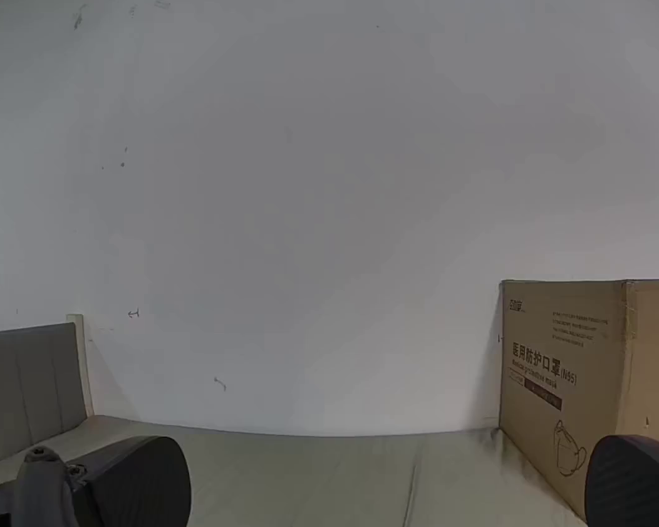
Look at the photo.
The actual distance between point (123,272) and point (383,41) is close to 124 centimetres.
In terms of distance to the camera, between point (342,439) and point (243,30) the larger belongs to point (243,30).
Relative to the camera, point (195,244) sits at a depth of 115 centimetres.
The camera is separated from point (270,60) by 117 centimetres.
